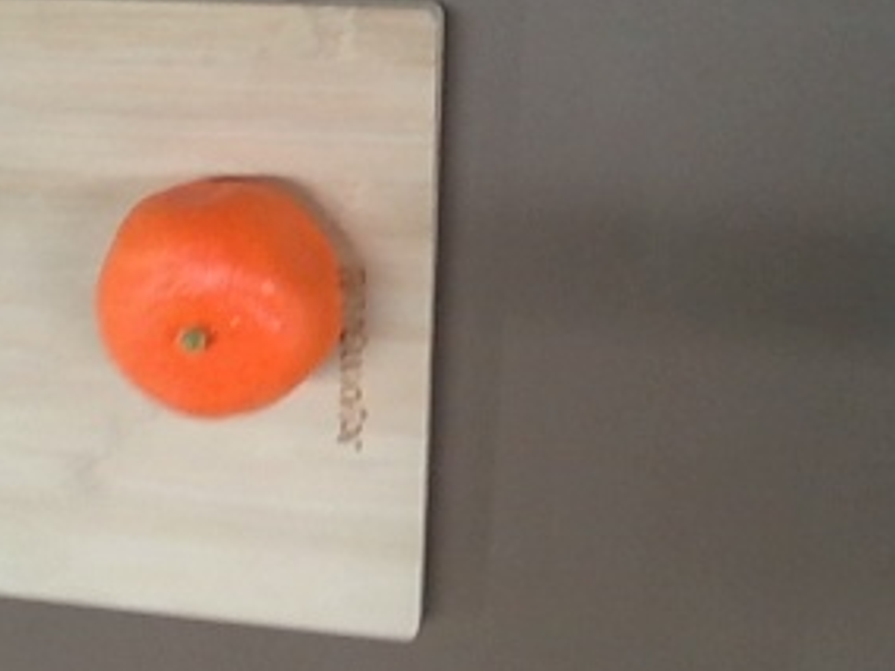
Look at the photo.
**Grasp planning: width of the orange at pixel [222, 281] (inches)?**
2.9 in

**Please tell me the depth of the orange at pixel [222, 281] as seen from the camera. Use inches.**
14.0 in

